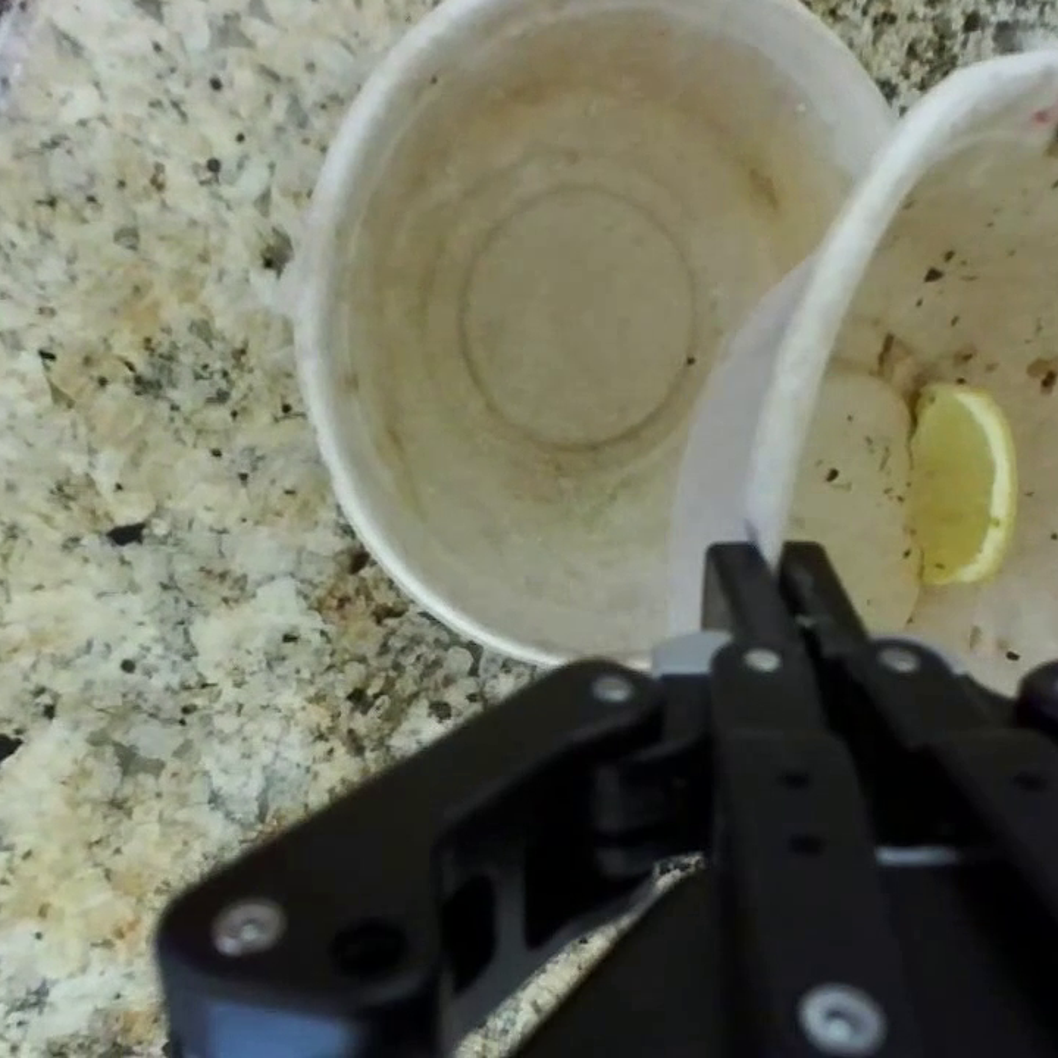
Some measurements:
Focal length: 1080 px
Query: How long would the lemon wedge at (x=966, y=485) be if I held it up to a ruler? Roughly is fine.
Result: approximately 0.04 m
Query: Wider than 0.035 m? I mean the lemon wedge at (x=966, y=485).
Result: nope
Query: Estimate the camera's range to the lemon wedge at (x=966, y=485). Roughly is fine.
Result: approximately 0.24 m
